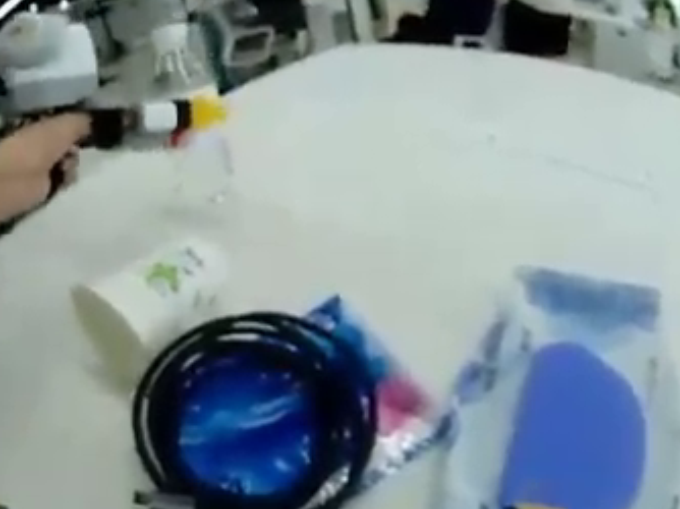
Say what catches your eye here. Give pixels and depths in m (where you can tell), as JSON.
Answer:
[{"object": "bottle", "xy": [208, 161], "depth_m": 0.370}, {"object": "white table", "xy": [446, 170], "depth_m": 0.407}, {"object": "blue packet", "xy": [253, 424], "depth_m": 0.183}, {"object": "white paper cup", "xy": [153, 294], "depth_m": 0.227}, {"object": "black coiled cable", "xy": [147, 424]}]

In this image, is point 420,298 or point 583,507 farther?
point 420,298

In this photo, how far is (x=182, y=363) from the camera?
18.8 cm

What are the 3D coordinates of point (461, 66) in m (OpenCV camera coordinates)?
(0.254, -0.378, 0.785)

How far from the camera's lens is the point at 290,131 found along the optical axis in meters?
0.546

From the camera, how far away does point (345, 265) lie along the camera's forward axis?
11.90 inches

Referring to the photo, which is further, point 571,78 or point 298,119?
point 571,78

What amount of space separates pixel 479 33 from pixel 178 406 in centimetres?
255.4

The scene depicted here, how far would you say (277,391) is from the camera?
193mm

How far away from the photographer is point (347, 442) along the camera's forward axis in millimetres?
173

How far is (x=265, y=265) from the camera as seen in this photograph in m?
0.312

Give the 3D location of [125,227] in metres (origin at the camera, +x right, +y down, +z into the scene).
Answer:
(-0.214, -0.033, 0.398)

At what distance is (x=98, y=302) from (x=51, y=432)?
0.300 ft

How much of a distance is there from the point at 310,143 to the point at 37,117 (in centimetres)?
31.6

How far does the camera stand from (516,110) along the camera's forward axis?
0.548 meters

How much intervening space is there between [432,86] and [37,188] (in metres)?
0.599

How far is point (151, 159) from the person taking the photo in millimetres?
545

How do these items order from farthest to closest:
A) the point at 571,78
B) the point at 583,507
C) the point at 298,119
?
1. the point at 571,78
2. the point at 298,119
3. the point at 583,507
